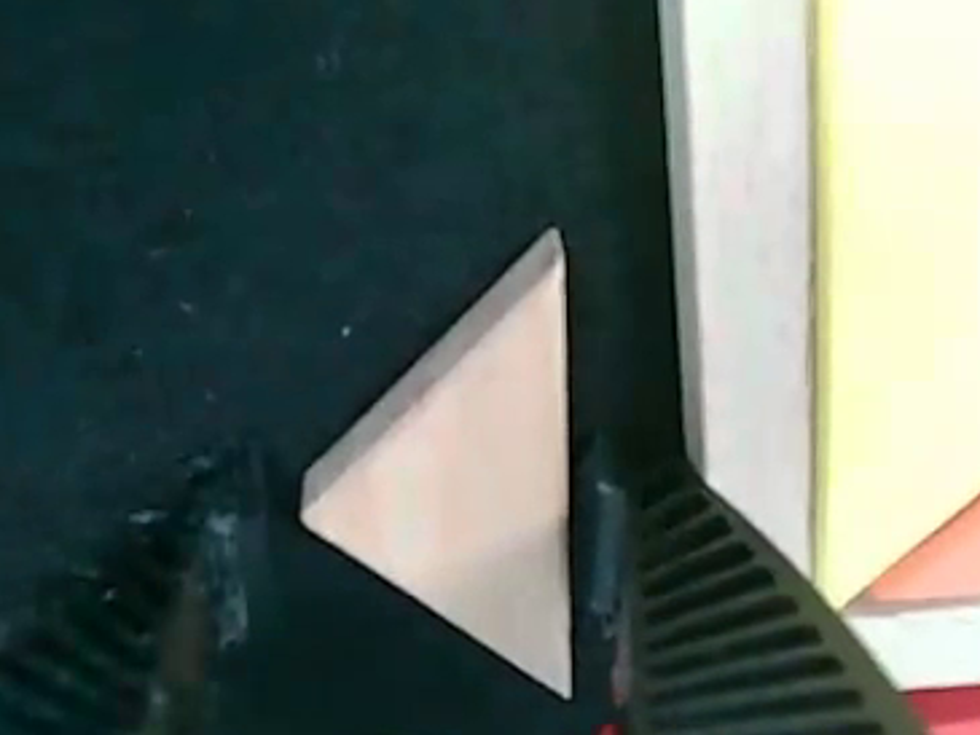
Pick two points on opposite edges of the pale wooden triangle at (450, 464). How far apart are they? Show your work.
Physical size ≈ 2.5 cm
Opposite edges: (312, 466), (567, 463)
Size in pixels = √((567 - 312)² + (466 - 463)²) = 255 px
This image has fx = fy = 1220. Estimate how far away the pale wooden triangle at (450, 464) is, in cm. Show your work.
Distance from the camera = focal length · physical size / size in pixels = 1220 · 2.5 / 255 = 12.0 cm
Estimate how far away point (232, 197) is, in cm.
10.5
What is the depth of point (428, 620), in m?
0.13
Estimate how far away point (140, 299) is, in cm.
10.9
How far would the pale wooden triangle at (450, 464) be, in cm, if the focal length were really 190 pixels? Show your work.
Distance from the camera = focal length · physical size / size in pixels = 190 · 2.5 / 255 = 1.9 cm
